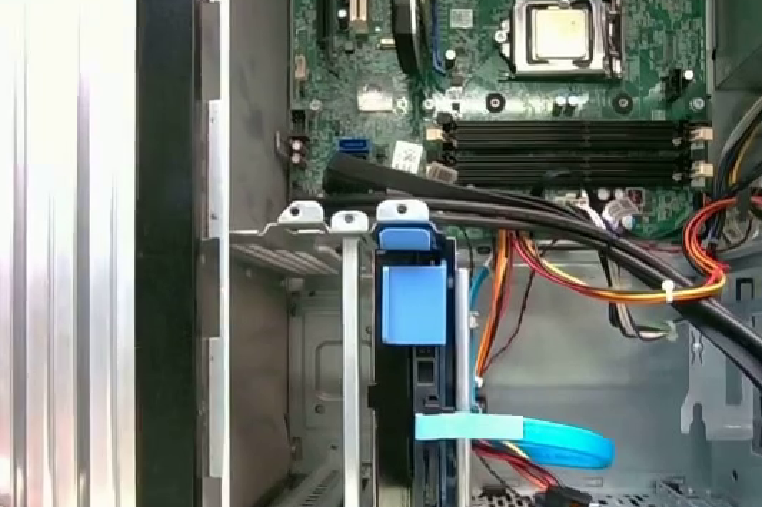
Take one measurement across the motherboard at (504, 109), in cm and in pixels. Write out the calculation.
Actual size ≈ 24.1 cm
Opposite edges: (292, 109), (705, 109)
Size in pixels = 705 - 292 = 413 px
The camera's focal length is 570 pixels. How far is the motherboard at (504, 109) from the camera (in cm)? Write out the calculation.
Depth = focal length * actual size / size in pixels = 570 * 24.1 / 413 = 33.3 cm
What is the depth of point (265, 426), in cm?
28.3
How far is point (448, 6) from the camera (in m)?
0.331
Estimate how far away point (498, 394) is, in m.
0.345
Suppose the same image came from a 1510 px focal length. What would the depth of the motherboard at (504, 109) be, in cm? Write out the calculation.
Depth = focal length * actual size / size in pixels = 1510 * 24.1 / 413 = 88.1 cm
